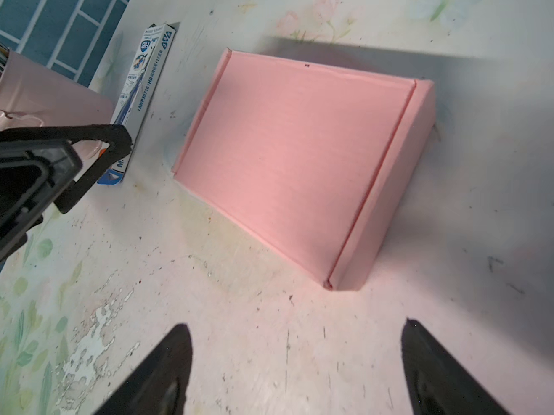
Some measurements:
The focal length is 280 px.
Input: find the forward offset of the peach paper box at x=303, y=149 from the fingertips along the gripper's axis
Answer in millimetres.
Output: Roughly 89 millimetres ahead of the tips.
